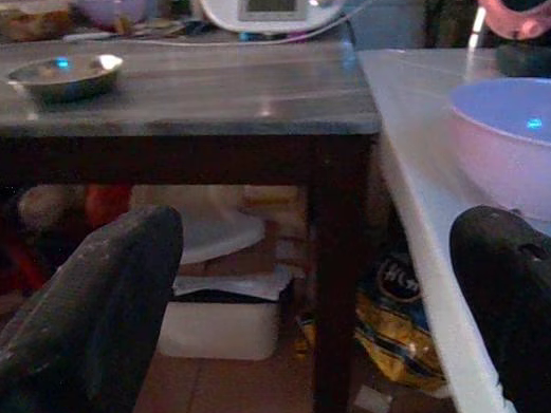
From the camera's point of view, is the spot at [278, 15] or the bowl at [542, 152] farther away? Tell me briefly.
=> That would be the spot at [278, 15].
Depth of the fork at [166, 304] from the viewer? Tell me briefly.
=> I'd need a view that shows the fork, and this one doesn't.
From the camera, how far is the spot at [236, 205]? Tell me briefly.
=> The spot at [236, 205] sits about 40.1 inches away.
